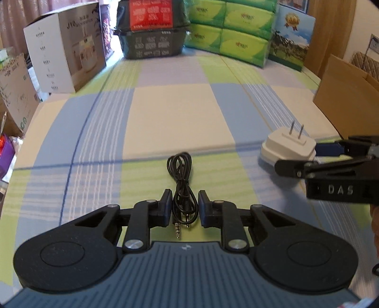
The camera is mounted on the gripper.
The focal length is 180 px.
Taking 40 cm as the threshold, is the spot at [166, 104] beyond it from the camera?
no
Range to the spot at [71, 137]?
22.6 cm
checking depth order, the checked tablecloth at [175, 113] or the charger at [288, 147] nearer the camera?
the charger
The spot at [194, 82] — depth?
33.5 cm
